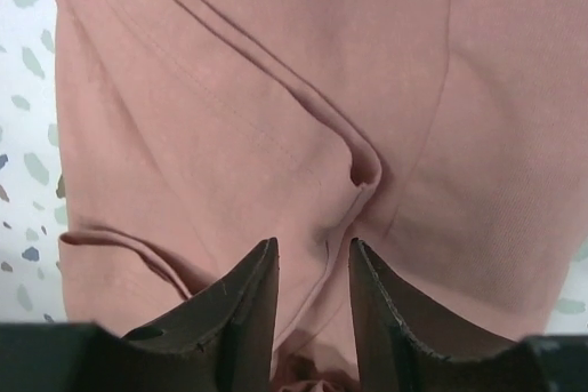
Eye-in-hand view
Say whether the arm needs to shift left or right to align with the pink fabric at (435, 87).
I'm going with right.
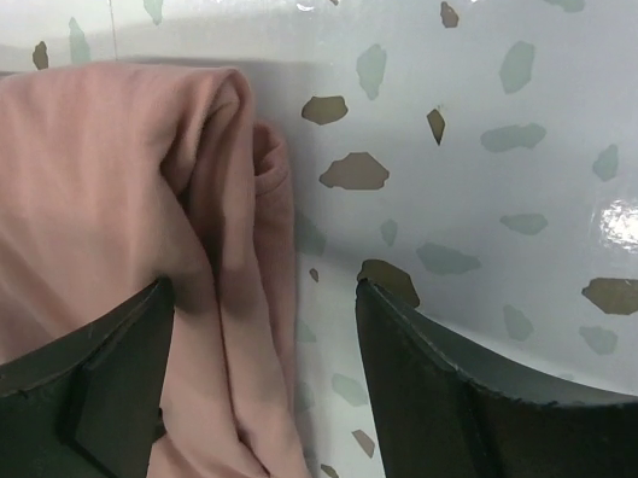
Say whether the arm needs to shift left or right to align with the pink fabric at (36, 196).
I'm going with left.
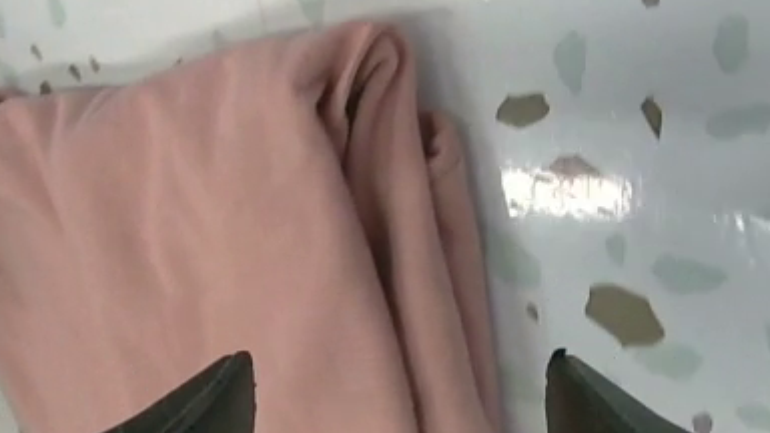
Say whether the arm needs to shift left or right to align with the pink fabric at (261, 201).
I'm going with left.
